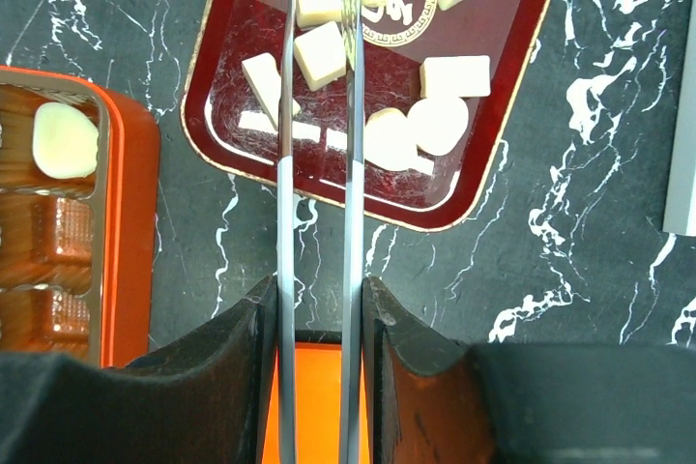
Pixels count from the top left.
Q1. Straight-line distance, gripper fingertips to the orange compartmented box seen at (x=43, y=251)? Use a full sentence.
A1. The Euclidean distance from the gripper fingertips to the orange compartmented box seen at (x=43, y=251) is 156 mm.

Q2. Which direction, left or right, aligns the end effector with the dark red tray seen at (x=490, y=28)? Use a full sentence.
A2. With the gripper as reference, the dark red tray seen at (x=490, y=28) sits to the right.

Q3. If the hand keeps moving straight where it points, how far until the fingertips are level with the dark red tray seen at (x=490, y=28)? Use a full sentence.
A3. In the pointing direction, the distance still to close between the jaws and the dark red tray seen at (x=490, y=28) is 161 mm.

